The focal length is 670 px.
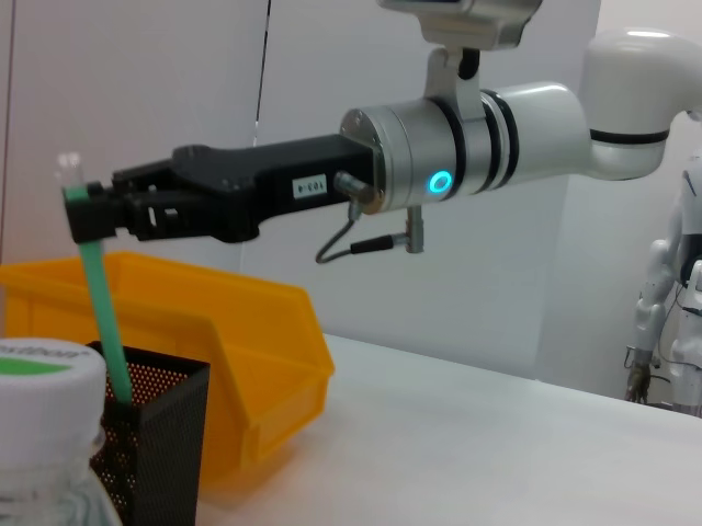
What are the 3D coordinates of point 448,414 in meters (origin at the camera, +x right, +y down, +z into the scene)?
(0.101, 0.144, 0.647)

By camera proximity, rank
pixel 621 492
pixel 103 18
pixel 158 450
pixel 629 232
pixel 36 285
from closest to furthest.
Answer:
pixel 158 450 → pixel 36 285 → pixel 621 492 → pixel 103 18 → pixel 629 232

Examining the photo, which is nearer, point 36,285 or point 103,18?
point 36,285

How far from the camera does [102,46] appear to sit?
606 mm

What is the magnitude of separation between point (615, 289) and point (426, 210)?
1.95 m

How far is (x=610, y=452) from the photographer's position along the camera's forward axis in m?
0.61

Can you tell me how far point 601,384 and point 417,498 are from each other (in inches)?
92.02

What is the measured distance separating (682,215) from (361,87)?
5.095 feet

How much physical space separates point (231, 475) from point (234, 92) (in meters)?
0.54

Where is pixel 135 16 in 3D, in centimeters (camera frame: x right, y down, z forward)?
(-19.8, -23.7, 64.1)

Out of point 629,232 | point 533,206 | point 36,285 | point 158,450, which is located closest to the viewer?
point 158,450

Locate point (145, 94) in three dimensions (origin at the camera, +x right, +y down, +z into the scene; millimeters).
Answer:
(-198, -172, 673)

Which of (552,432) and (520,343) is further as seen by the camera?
(520,343)

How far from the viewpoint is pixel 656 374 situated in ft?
7.84

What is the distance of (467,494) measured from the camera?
0.49 metres

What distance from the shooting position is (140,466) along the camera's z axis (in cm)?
30.2

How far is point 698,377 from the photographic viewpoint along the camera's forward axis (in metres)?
1.77

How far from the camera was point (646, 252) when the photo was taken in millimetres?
2506

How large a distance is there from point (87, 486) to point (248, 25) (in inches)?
30.75

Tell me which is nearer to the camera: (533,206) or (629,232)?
(533,206)

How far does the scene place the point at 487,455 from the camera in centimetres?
56.4

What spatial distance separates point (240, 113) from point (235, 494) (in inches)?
21.43

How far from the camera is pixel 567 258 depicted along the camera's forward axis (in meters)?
2.60
